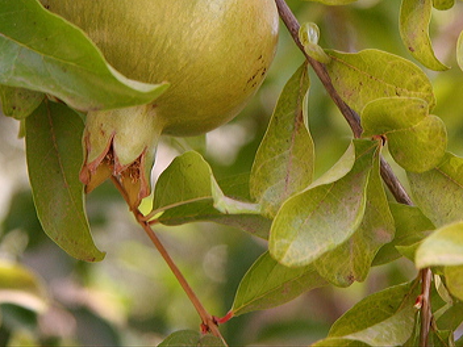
Q1. How far away does the green leaf at (59, 178) sit from the point where this was shot (cm)? A rough figure will do. Number only.
A1. 44

Q2. Find the depth of the sunlit leaf at (284, 147). (Unit: cm) A rough figure will do. Number only.
A2. 42

Q3. For this image, determine the depth of the unripe green pomegranate at (162, 30). (Unit: cm) A rough figure will do. Number only.
A3. 40

Q4. From the viewpoint of this shot, is the spot at (146, 8) under 90 cm away?
A4. Yes.

Q5. Using depth, how far is the green leaf at (59, 178) from the sunlit leaf at (284, 147) (cm)? A rough figure will do. Number only.
A5. 7

Q6. depth from camera for the spot at (201, 111)
(Unit: cm) A rough figure will do. Number only.
A6. 42

Q7. How far would I have to move to get from the unripe green pomegranate at (162, 30) to the spot at (201, 111) in a straight line (cm)? A rough figure will do. Number only.
A7. 3

